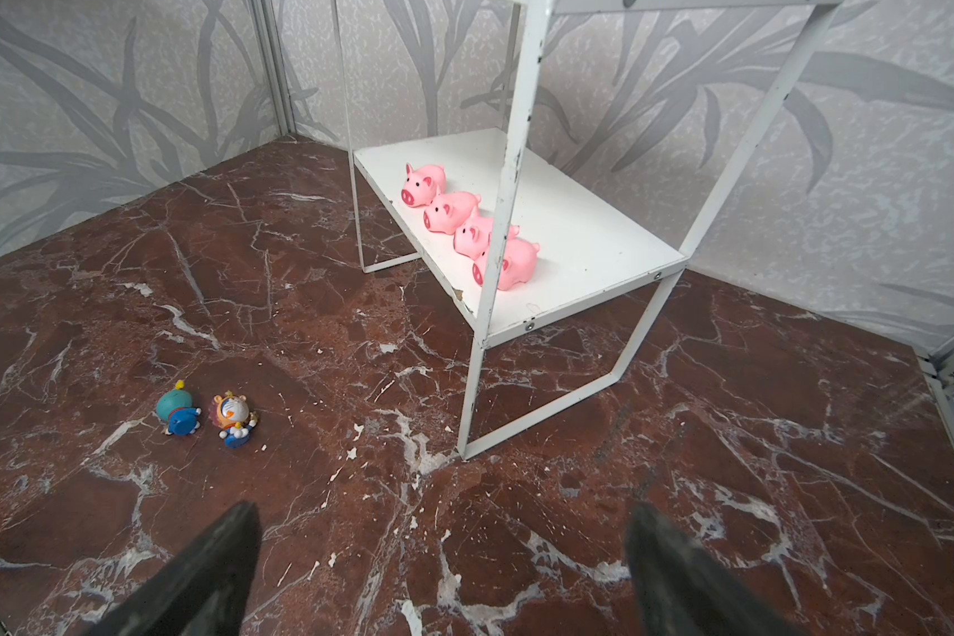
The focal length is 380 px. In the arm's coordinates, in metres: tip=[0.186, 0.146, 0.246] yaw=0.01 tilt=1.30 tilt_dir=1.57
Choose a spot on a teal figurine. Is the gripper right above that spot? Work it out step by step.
Teal figurine: pixel (177, 410)
Where the gripper would land: below the picture
Gap right in the picture ≈ -0.237 m
Gap up in the picture ≈ 0.166 m
Picture right, in the arm's axes = (cos(yaw), sin(yaw)) = (cos(0.01), sin(0.01)) = (1.000, 0.010)
Picture up, in the arm's axes = (-sin(yaw), cos(yaw)) = (-0.010, 1.000)
Move = gap right × picture right + gap up × picture up = -0.237 × (1.000, 0.010) + 0.166 × (-0.010, 1.000) = (-0.239, 0.164) m
New position = tip + move = (0.186, 0.146) + (-0.239, 0.164) = (-0.053, 0.310) m
Length of the move = √((-0.239)² + 0.164²) = 0.290 m
Lined up (within 0.02 m)? 0.290 ≥ 0.02, so no
